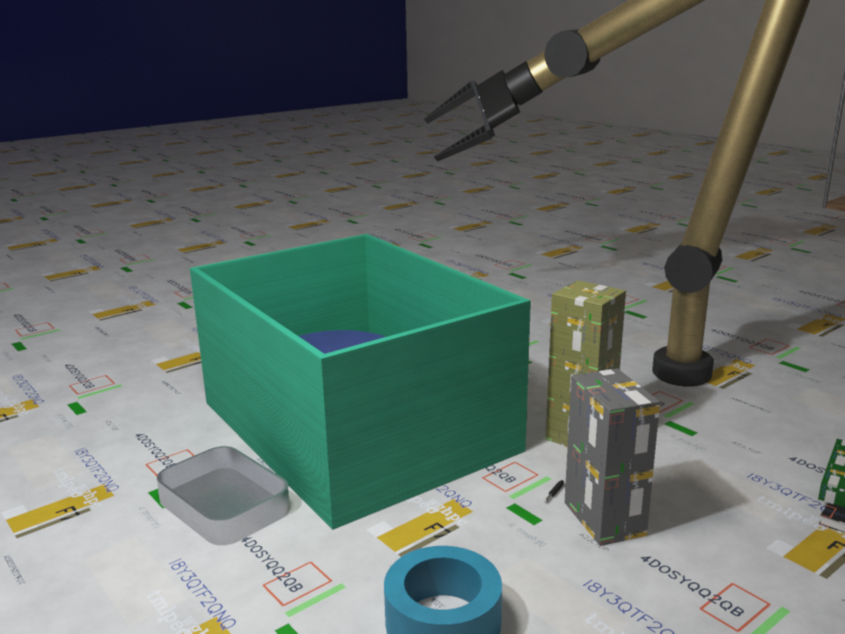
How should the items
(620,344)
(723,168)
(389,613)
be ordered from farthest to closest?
(723,168), (620,344), (389,613)

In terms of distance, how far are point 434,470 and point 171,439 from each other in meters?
0.40

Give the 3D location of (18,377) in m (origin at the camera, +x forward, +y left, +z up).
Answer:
(1.367, 0.673, -0.101)

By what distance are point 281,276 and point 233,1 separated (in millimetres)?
3413

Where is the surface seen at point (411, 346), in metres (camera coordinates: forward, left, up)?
(0.948, 0.013, -0.034)

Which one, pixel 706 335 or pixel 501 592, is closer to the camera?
pixel 501 592

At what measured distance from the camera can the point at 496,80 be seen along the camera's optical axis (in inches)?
54.16

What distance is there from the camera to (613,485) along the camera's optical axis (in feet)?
2.95

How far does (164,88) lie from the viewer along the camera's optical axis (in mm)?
4104

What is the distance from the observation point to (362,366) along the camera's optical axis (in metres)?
0.92

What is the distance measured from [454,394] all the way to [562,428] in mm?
199

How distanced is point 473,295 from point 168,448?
0.47m

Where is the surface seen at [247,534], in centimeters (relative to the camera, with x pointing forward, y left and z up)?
(95.0, 20.3, -25.1)

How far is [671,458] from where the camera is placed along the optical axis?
43.18 inches

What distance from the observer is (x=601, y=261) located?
1.91 metres

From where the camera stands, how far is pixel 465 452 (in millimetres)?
1050

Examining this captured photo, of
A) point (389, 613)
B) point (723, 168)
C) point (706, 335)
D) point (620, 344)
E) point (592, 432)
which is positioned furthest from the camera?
point (706, 335)

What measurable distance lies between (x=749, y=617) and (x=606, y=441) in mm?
218

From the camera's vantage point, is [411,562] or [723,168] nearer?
[411,562]

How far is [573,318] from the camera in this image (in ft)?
3.48

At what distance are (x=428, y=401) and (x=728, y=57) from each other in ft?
9.74

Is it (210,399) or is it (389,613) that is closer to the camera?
(389,613)

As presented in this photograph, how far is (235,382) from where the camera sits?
3.711ft
